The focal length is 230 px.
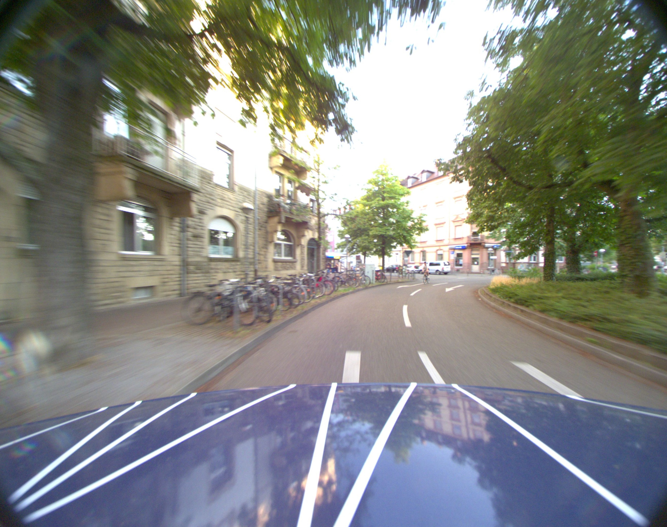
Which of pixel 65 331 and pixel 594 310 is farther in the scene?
pixel 594 310

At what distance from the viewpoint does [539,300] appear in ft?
23.0

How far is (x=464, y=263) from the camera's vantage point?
34.9 metres

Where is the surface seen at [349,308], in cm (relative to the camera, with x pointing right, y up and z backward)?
(53, -159, -873)

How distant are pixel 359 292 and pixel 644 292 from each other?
10070 millimetres

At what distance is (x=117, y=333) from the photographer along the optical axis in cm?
514

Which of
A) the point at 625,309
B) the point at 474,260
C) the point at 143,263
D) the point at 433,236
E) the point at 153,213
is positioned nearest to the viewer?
the point at 625,309

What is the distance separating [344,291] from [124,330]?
30.1 feet

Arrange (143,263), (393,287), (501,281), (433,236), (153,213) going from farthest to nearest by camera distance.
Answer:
(433,236) → (393,287) → (501,281) → (153,213) → (143,263)

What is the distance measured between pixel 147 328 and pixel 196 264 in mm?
4850

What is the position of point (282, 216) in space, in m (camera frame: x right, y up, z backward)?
(-3.11, 2.97, -14.04)

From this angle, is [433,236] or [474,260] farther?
[433,236]

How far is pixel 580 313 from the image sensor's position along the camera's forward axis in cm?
553

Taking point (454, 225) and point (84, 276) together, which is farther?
point (454, 225)

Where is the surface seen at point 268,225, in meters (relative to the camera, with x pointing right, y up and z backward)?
(-4.08, 2.52, -14.42)

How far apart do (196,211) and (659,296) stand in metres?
16.1

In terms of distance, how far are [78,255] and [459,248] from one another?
1536 inches

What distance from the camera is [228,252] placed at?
12057 millimetres

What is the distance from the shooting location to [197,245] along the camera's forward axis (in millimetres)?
10058

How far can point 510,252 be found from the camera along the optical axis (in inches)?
1180

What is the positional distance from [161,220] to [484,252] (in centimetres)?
3723

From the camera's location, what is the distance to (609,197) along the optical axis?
6.90 meters

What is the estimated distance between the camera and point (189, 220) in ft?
30.1
